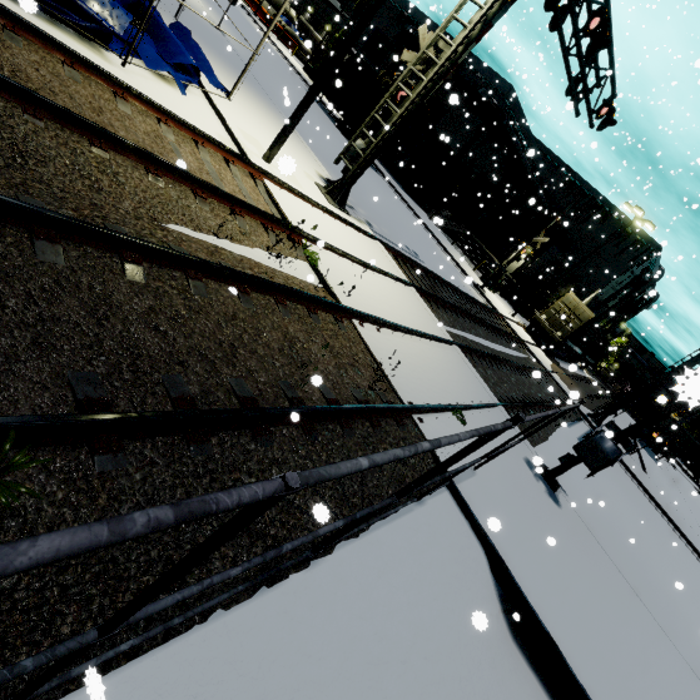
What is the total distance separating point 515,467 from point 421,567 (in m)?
4.77

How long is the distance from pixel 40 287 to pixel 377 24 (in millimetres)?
48984

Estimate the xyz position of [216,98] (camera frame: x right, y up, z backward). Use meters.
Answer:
(-3.56, 6.66, -10.86)

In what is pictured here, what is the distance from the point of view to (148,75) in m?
8.73

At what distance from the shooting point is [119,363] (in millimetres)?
3224

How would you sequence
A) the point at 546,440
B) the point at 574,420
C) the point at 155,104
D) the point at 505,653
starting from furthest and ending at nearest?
the point at 574,420
the point at 546,440
the point at 155,104
the point at 505,653

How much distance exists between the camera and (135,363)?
3.34 meters

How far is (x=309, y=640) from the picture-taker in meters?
2.91

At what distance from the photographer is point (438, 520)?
5.24 metres

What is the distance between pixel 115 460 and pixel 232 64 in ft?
59.4

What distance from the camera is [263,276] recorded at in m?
6.14

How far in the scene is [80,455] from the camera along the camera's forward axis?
2.54m

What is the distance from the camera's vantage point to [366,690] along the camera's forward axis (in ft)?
9.78

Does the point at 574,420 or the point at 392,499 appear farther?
the point at 574,420

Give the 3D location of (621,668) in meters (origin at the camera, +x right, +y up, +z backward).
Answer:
(4.03, -4.73, -5.81)

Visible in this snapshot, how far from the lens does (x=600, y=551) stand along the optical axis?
28.4 ft

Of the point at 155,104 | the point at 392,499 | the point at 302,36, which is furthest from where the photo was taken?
the point at 302,36

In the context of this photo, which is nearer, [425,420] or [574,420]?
[425,420]

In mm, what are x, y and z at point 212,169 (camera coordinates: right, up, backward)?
(-2561, 3342, -7560)

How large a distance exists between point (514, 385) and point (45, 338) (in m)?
14.6

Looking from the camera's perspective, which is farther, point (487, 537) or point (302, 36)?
point (302, 36)

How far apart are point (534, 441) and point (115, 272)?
38.0 ft

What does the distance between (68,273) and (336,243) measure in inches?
275
